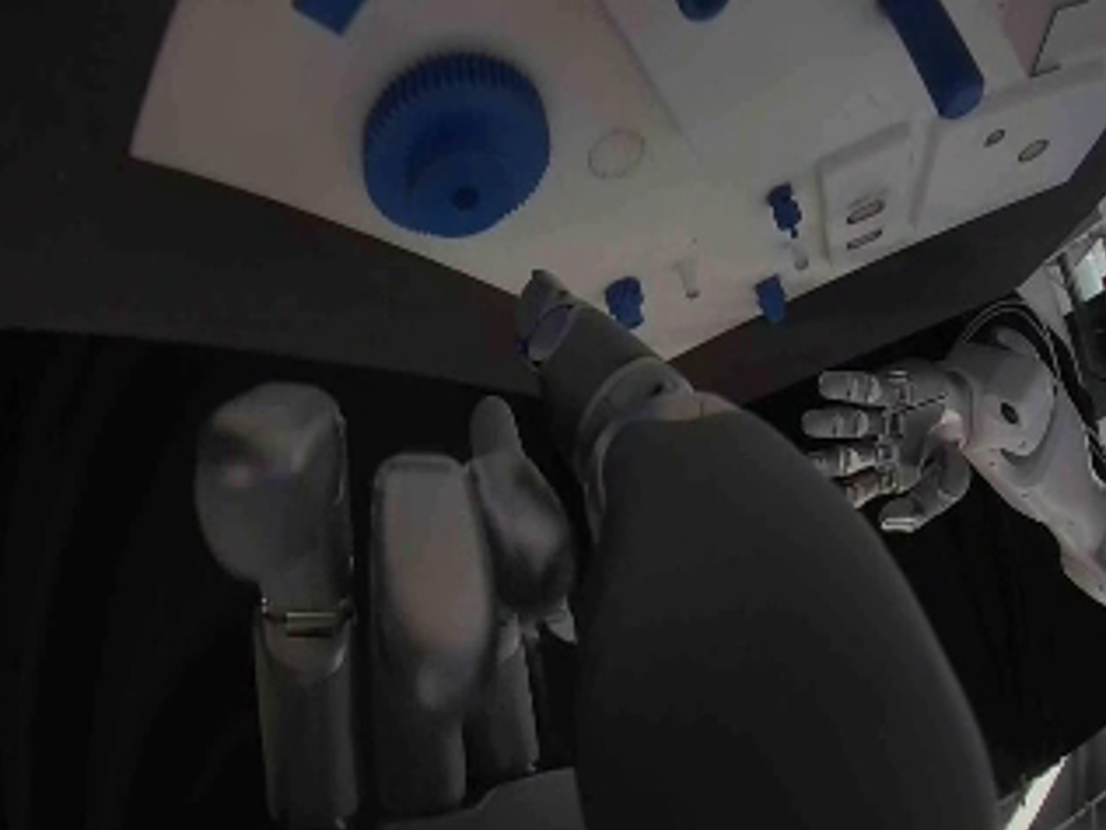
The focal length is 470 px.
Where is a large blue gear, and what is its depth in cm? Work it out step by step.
Pixel: (453, 145)
Edge pixels: (456, 57), (456, 236)
Apparent size = 236 − 57 = 179 px
Physical size ≈ 4.7 cm
Depth = focal length × physical size ÷ apparent size = 470 × 4.7 ÷ 179 = 12.3 cm
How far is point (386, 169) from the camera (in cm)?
11.9
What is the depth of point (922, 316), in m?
0.55
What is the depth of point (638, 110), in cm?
14.6
